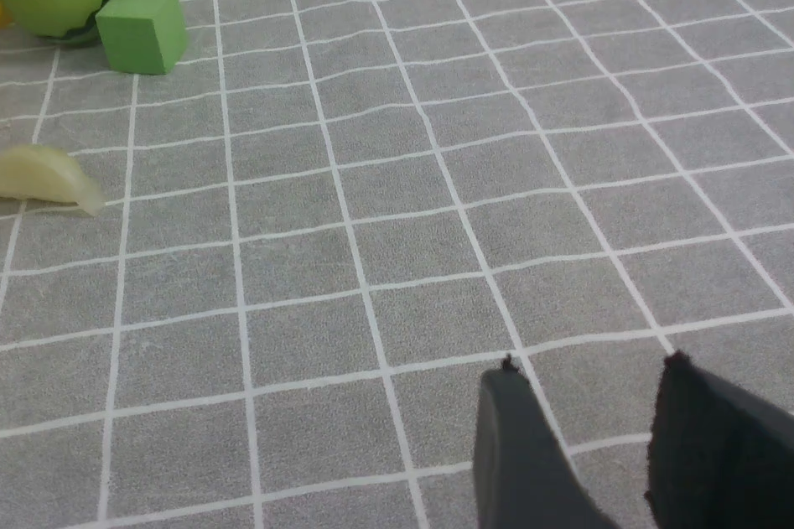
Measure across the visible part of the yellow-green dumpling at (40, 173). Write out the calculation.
Actual size ≈ 2.5 cm
Opposite edges: (39, 199), (42, 146)
Size in the image = √((42 - 39)² + (199 - 146)²) = 53 px
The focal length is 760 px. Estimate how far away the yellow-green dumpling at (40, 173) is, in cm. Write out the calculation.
Depth = focal length × actual size / size in the image = 760 × 2.5 / 53 = 35.8 cm
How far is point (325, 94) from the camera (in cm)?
41.5
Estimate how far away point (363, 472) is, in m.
0.25
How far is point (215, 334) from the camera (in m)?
0.30
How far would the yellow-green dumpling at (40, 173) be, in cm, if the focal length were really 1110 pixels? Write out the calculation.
Depth = focal length × actual size / size in the image = 1110 × 2.5 / 53 = 52.4 cm
